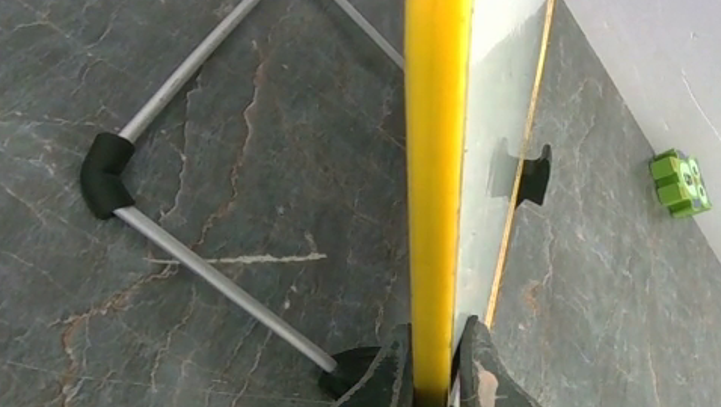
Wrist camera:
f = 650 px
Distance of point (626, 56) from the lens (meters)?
0.527 m, roughly.
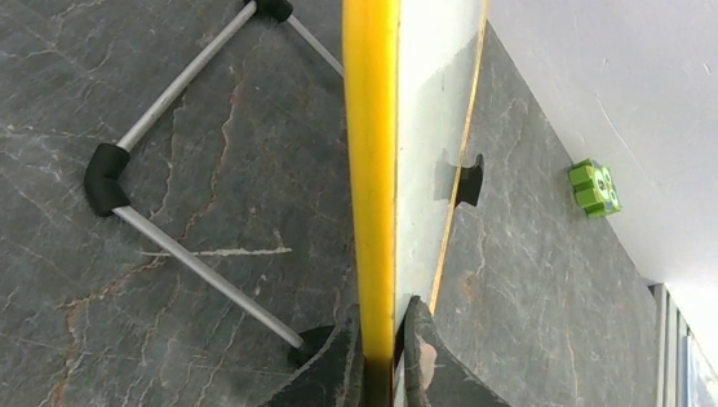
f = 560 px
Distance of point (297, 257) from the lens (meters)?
0.251 m, roughly.
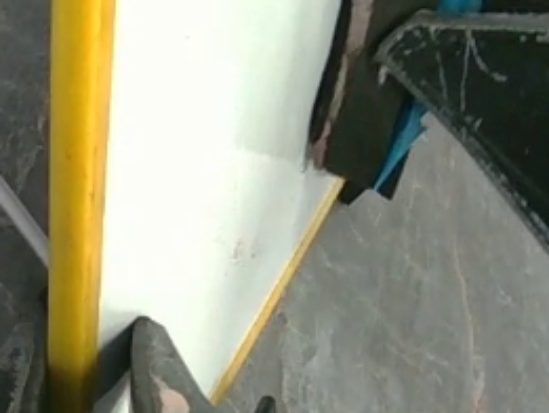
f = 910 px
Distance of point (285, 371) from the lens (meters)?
0.291 m, roughly.
